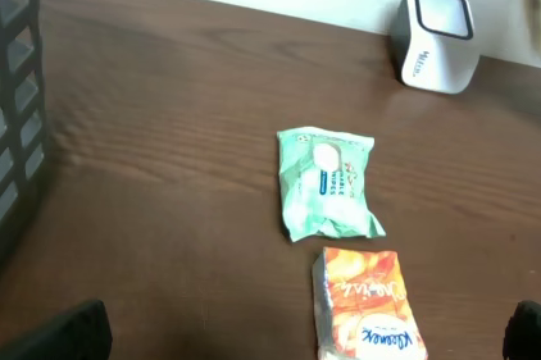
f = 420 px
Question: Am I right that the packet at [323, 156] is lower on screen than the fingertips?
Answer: No.

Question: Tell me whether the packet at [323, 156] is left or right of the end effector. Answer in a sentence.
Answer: To line up with the packet at [323, 156], the gripper must shift right.

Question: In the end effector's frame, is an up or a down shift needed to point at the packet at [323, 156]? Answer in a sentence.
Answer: For pointing at the packet at [323, 156], the required vertical shift in the end effector's frame is down.

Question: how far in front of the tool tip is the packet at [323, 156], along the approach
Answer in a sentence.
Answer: Counting only the direction the gripper points, the packet at [323, 156] is ahead of the jaw tips by 0.220m.

